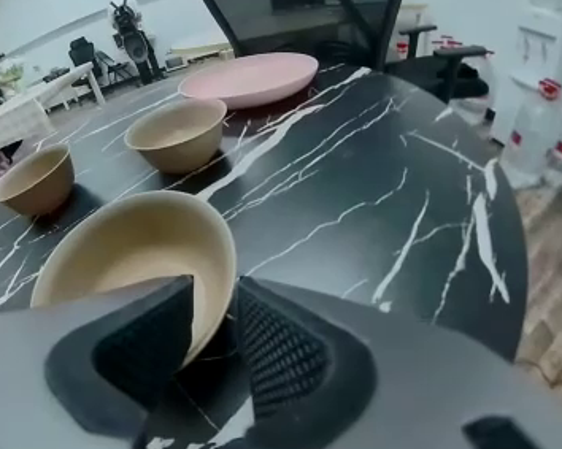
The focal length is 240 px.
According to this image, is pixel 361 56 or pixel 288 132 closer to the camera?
pixel 288 132

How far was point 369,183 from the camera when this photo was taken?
0.21m

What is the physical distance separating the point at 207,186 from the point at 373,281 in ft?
0.52

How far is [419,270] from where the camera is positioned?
15.5cm

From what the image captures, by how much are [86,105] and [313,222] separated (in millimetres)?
4606

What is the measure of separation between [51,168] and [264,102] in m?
0.31

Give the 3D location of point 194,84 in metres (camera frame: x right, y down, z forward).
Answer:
(-0.152, -0.257, 0.373)

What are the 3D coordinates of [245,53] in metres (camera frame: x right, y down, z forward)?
(-0.080, -0.482, 0.568)

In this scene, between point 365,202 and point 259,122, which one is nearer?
point 365,202

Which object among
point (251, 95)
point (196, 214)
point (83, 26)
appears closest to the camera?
point (196, 214)

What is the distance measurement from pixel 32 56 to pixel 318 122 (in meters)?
5.51

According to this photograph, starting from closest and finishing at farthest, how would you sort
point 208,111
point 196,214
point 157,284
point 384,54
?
point 157,284 < point 196,214 < point 208,111 < point 384,54

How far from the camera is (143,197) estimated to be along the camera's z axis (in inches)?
5.54

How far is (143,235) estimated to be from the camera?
5.88 inches

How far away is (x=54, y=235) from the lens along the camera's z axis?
0.18m

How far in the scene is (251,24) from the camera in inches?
19.13

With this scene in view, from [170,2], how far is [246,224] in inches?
184.02

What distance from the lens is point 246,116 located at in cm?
30.6

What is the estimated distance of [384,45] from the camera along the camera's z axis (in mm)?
511

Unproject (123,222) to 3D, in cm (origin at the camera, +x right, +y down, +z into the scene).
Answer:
(-10.5, 0.3, 14.1)

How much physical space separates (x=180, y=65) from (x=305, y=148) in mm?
4504

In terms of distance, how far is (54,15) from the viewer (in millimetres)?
1808

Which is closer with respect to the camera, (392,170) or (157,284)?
(157,284)
